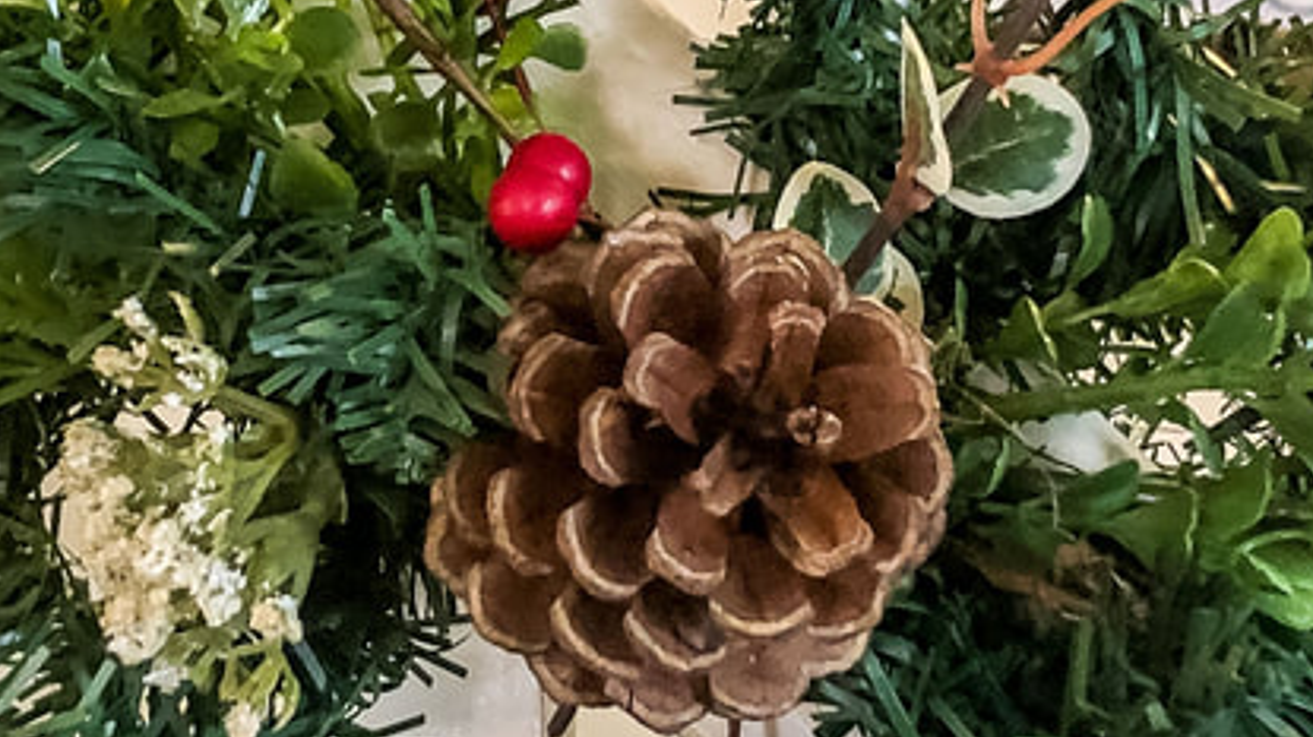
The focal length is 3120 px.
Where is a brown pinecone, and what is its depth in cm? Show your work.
Location: (694, 476)
Endpoints: (539, 678), (849, 289)
Size in pixels = √((849 - 539)² + (678 - 289)²) = 497 px
True size ≈ 6.1 cm
Distance = focal length × true size / size in pixels = 3120 × 6.1 / 497 = 38.3 cm
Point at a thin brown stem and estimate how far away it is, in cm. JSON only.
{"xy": [979, 83], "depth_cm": 39.9}
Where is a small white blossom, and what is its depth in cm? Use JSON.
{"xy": [191, 520], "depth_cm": 38.3}
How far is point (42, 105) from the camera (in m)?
0.409
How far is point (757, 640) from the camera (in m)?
0.378
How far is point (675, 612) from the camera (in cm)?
38.2
